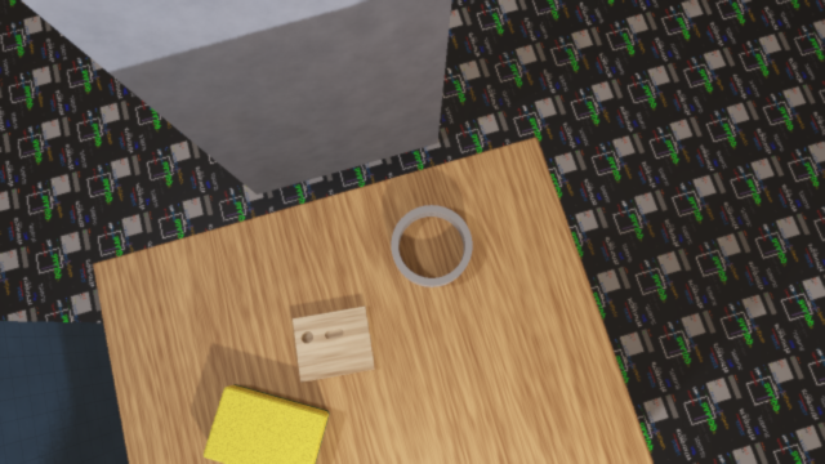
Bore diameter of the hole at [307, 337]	0.5 inches
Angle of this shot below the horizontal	79°
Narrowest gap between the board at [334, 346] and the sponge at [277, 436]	0.9 inches
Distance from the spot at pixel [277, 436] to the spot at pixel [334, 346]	4.3 inches
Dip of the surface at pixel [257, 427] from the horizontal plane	0°
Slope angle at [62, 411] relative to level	90°
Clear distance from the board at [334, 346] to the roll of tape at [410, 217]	2.2 inches
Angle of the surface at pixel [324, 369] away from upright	90°
